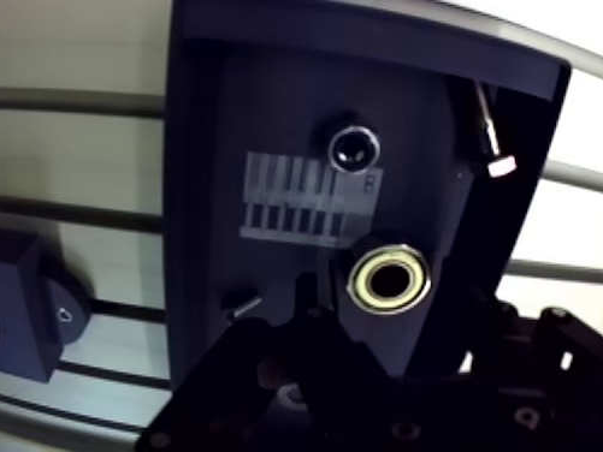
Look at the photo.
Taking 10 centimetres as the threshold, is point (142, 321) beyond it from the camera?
Yes.
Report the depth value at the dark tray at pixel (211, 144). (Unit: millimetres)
162
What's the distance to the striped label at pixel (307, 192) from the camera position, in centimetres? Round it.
17
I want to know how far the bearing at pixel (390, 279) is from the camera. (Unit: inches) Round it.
7
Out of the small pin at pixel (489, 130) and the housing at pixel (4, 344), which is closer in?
small pin
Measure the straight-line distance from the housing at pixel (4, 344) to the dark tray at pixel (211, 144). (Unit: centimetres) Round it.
15
